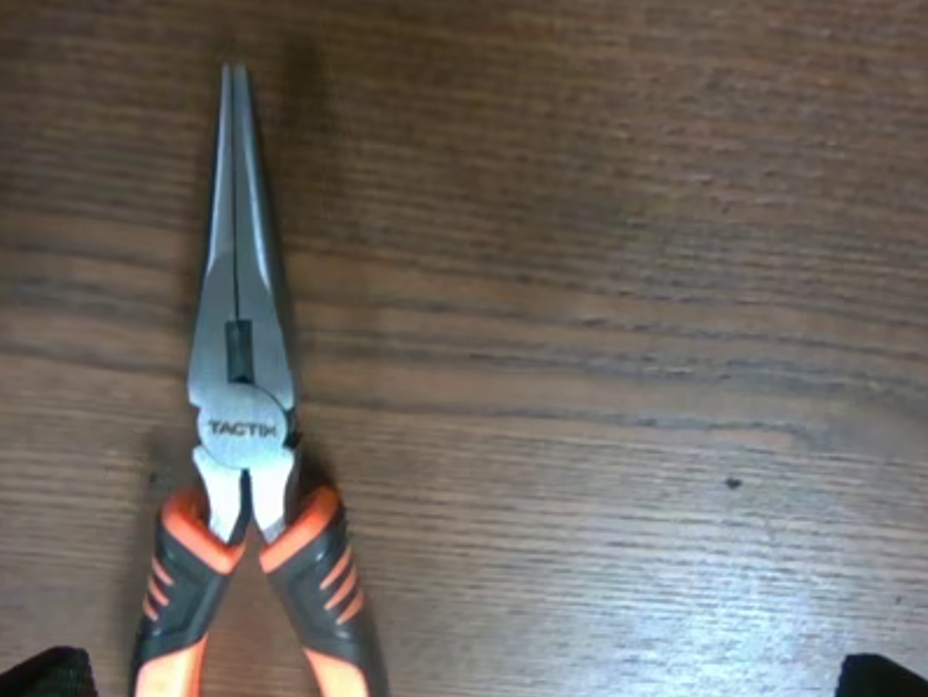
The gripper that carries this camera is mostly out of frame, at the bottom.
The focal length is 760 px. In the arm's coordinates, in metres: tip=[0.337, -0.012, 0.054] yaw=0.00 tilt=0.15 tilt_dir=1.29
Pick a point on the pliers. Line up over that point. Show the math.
Pliers: pixel (244, 368)
Spot straight below the gripper: (450, 495)
Gap right in the image ≈ -0.036 m
Gap up in the image ≈ 0.030 m
Image right, in the arm's axes = (cos(yaw), sin(yaw)) = (cos(0.00), sin(0.00)) = (1.000, 0.000)
Image up, in the arm's axes = (-sin(yaw), cos(yaw)) = (0.000, 1.000)
Move = gap right × image right + gap up × image up = -0.036 × (1.000, 0.000) + 0.030 × (0.000, 1.000) = (-0.036, 0.030) m
Goal = tip + move = (0.337, -0.012) + (-0.036, 0.030) = (0.301, 0.018) m
Distance to move = √((-0.036)² + 0.030²) = 0.047 m
Already lined up (within 0.02 m)? 0.047 ≥ 0.02, so no
